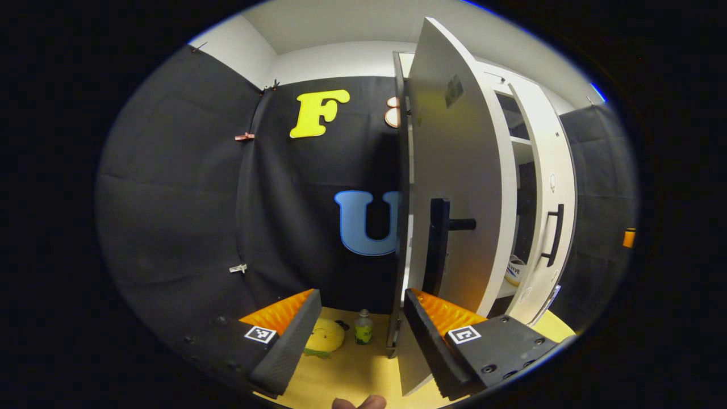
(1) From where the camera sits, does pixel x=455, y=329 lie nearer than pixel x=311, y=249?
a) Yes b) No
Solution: a
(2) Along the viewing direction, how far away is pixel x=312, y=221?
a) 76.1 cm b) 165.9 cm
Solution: a
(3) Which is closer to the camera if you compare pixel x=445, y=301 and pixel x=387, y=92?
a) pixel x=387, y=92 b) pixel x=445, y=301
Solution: b
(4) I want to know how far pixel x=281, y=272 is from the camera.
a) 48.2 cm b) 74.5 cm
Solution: b
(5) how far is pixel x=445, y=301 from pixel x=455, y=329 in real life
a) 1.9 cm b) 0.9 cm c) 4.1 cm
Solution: c
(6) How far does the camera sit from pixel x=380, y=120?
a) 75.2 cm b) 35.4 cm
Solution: a
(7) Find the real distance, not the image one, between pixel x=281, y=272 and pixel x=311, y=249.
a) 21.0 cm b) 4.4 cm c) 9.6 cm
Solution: a
